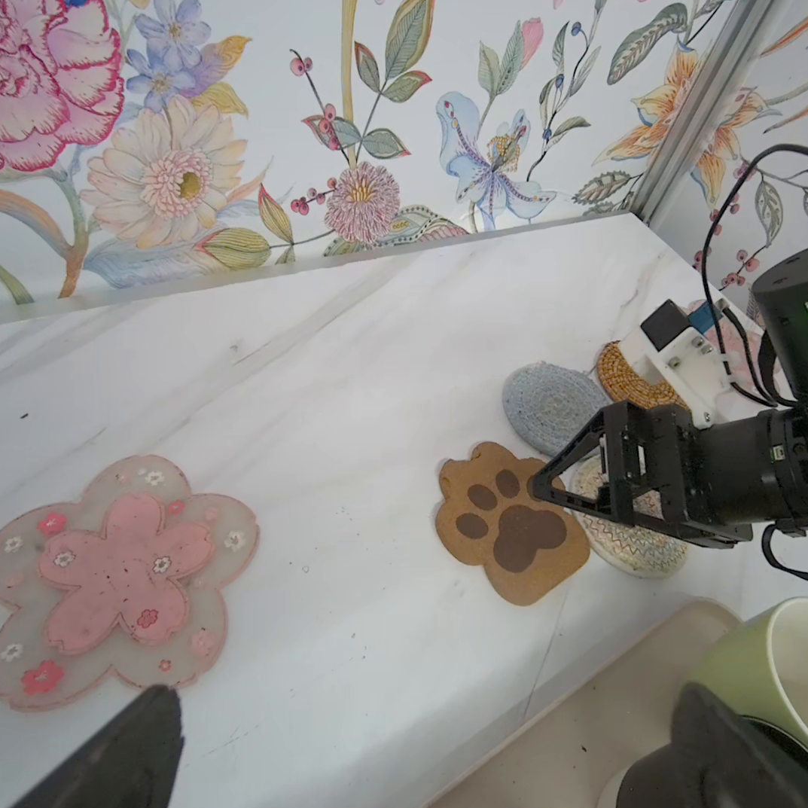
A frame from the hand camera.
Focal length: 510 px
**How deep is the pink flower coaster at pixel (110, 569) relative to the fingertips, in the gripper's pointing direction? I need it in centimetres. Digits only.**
18.7

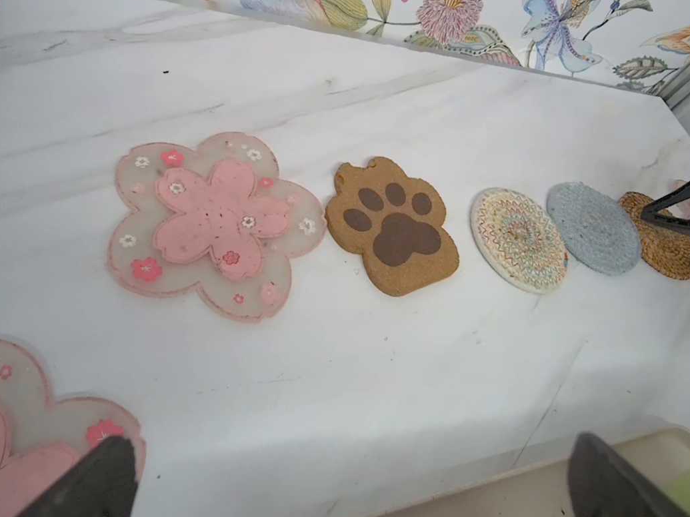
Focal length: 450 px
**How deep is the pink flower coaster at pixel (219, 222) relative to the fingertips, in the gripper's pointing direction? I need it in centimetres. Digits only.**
22.7

